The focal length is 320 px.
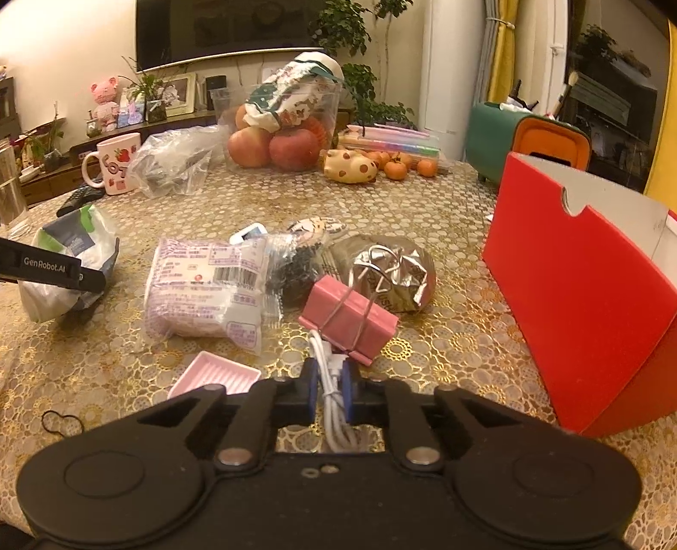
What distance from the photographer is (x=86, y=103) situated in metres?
1.409

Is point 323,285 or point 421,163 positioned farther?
point 421,163

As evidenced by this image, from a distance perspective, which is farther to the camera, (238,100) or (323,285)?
(238,100)

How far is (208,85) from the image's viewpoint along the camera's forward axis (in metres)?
1.525

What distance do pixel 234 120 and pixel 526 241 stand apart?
0.501 m

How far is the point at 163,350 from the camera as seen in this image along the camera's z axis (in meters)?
0.188

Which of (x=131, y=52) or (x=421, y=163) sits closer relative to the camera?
(x=421, y=163)

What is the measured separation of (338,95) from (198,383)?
492 mm

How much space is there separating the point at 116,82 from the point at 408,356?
229.2 cm

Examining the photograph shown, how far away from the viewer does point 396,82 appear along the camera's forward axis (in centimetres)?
157.3

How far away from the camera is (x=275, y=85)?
1.544 ft

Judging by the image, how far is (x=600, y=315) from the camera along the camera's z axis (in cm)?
12.7

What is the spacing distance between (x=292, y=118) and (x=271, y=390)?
470 millimetres

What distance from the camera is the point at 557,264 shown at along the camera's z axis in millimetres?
174

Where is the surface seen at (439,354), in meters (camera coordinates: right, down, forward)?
(0.067, 0.052, 0.198)

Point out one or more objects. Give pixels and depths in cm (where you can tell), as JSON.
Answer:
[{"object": "pink binder clip", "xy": [348, 319], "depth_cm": 17.3}, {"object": "purple-printed snack packet", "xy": [205, 288], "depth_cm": 18.0}, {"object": "silver foil wrapper", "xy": [389, 271], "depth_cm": 21.3}, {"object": "black hair tie", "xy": [58, 421]}, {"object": "pink tray", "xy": [215, 376]}, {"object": "open red box", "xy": [586, 306], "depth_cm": 14.0}]

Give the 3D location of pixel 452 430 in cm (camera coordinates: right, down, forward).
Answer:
(3.0, 3.9, 7.1)

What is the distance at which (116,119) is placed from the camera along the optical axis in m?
1.528
